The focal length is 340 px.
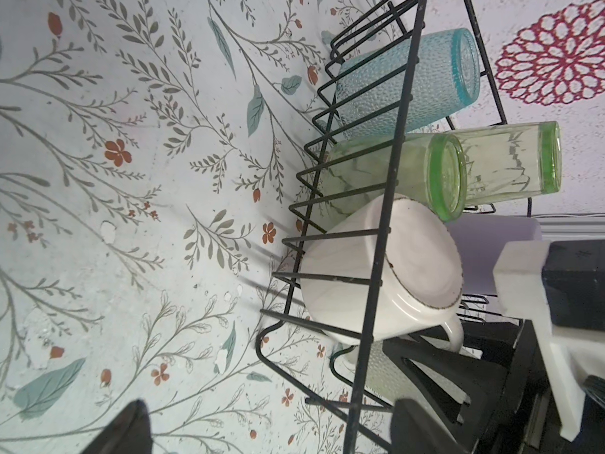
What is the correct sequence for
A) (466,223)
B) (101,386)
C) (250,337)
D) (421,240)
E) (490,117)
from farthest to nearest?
(490,117) → (466,223) → (250,337) → (421,240) → (101,386)

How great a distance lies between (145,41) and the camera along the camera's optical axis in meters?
0.20

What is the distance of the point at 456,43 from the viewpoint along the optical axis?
25.7 centimetres

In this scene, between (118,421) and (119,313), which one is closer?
(118,421)

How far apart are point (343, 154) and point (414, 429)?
229 millimetres

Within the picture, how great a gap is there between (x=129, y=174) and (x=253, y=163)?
9.8 cm

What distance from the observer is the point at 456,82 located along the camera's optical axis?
256mm

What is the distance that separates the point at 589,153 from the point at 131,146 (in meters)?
0.76

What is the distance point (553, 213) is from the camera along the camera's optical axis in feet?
2.74

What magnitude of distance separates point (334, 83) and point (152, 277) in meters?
0.23

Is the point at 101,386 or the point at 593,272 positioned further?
the point at 101,386

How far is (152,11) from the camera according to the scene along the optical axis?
199mm

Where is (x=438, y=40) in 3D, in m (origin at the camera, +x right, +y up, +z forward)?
(0.100, 0.131, 0.261)

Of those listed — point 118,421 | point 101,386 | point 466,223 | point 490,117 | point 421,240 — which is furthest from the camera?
point 490,117

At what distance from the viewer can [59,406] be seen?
0.527 ft

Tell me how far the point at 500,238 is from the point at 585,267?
0.15 meters

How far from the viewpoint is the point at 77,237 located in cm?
16.7

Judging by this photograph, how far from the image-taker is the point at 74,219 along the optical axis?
0.545 feet

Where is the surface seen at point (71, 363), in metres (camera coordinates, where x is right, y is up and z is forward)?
(-0.121, -0.066, 0.165)

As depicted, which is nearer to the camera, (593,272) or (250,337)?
(593,272)

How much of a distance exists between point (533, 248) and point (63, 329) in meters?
0.24

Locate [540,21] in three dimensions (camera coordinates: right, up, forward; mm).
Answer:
(303, 246, 456)

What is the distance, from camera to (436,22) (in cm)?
48.5
